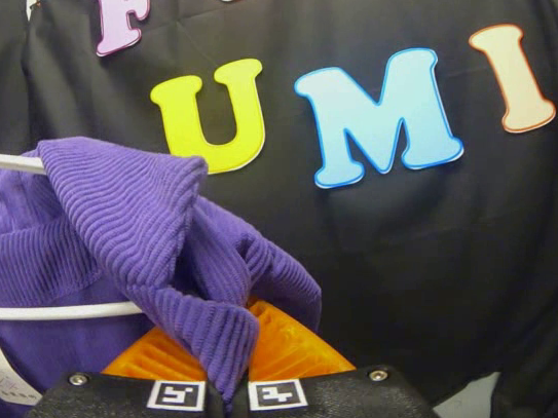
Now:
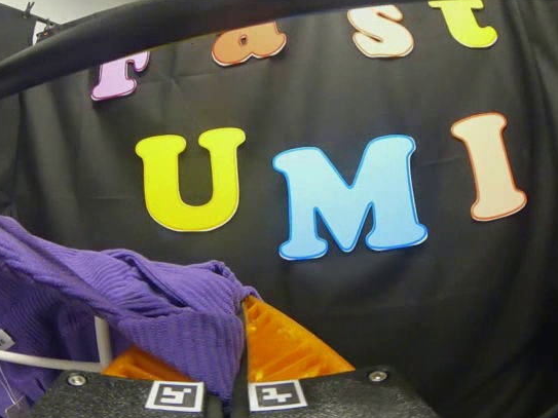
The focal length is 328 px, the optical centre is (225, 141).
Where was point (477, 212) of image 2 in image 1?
[509, 123]
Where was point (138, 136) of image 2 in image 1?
[151, 82]
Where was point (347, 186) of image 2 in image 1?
[375, 103]
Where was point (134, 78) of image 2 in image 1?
[137, 27]
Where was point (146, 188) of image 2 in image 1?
[167, 134]
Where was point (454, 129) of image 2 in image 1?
[473, 41]
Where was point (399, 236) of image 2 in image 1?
[435, 152]
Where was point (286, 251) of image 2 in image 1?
[321, 178]
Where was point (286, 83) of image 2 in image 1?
[295, 9]
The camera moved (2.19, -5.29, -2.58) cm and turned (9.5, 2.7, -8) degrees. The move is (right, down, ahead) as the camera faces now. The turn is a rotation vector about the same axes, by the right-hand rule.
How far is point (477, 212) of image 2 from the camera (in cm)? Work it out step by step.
Same point in image 1: (509, 123)
Lens distortion: too large to triangulate
Depth by eye ≈ 61.8 cm
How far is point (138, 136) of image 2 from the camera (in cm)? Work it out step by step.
Same point in image 1: (151, 82)
Lens distortion: too large to triangulate
Depth by eye ≈ 98.2 cm
